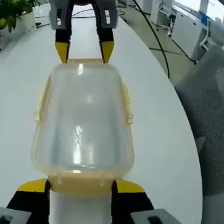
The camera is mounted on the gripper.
between the end latch at pixel [82, 183] and the point at [168, 183] which is further from camera
Format: JSON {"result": "point at [168, 183]"}
distance from camera to the point at [179, 67]? I need it in metres. Format: JSON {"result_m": 1.859}
distance from camera to the point at [29, 55]? I need it in metres. Format: JSON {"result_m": 0.340}
The point at [24, 173] and the end latch at pixel [82, 183]: distance? I need it in metres. Format: JSON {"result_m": 0.134}
distance from camera to the point at [149, 84]? I need it in metres. Format: JSON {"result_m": 0.306}
Not the pixel distance, the real one: how far is the point at [168, 183] from the point at [29, 55]? I need it in metres. Format: JSON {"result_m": 0.506}
What's the z-distance of the point at [24, 173] from the camera? I need it in metres. Format: JSON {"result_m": 0.162}
